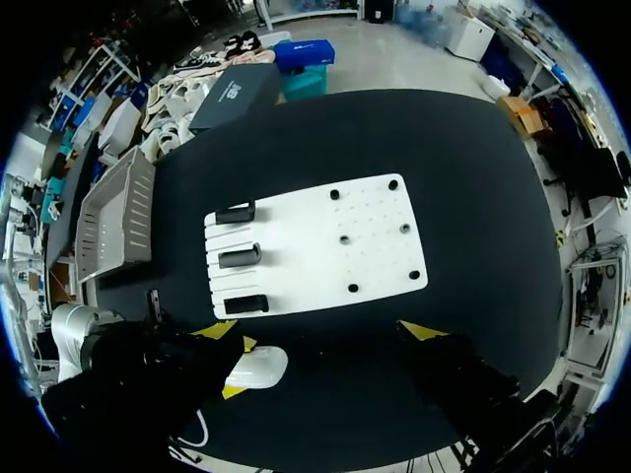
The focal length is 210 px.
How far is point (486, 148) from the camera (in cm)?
26.2
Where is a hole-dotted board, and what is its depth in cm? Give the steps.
Pixel: (306, 271)
Opposite edges: (301, 190), (323, 307)
Size in pixels = sqrt((323 - 301)^2 + (307 - 190)^2) = 119 px
Actual size ≈ 15.7 cm
Distance = focal length * actual size / size in pixels = 210 * 15.7 / 119 = 27.7 cm
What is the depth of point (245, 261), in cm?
24.8
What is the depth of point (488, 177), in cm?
25.6
